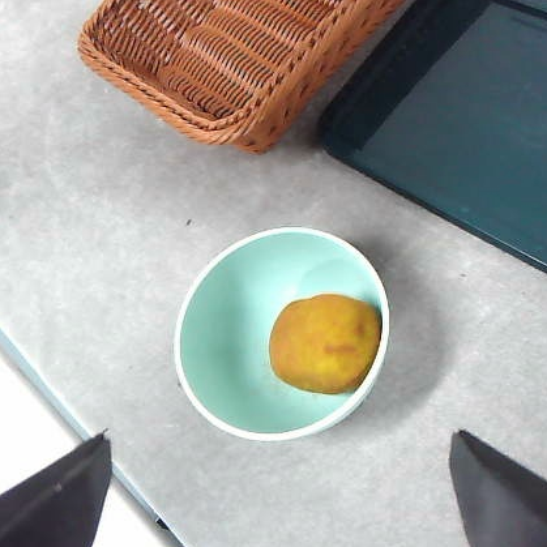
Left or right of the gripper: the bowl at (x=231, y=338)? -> left
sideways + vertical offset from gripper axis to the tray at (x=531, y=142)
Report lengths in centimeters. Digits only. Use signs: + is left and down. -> -15.2, -3.7
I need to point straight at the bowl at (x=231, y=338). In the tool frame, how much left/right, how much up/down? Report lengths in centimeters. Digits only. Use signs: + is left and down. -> 3.0, 7.3
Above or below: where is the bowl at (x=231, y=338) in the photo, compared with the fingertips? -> Above
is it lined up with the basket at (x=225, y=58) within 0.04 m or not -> No
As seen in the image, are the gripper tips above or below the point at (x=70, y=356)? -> Below
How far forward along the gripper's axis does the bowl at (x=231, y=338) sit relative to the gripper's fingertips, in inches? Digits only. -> 8.7
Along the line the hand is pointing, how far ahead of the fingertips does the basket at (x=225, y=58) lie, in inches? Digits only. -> 15.5
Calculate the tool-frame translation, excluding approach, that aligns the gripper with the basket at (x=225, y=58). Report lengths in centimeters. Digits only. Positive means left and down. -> 4.3, -8.9
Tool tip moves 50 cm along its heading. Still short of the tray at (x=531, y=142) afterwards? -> No
